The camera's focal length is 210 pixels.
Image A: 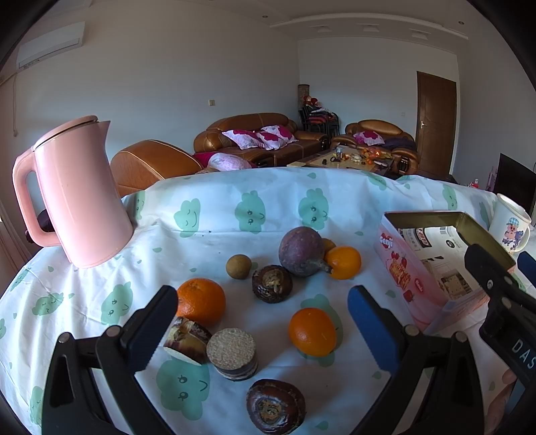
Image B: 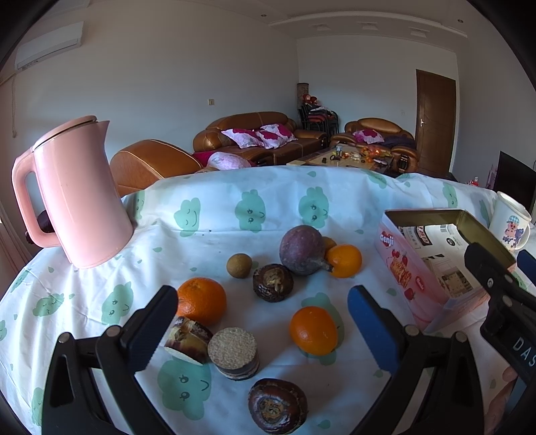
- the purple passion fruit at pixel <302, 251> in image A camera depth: 7 inches
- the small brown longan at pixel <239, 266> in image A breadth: 1 inch
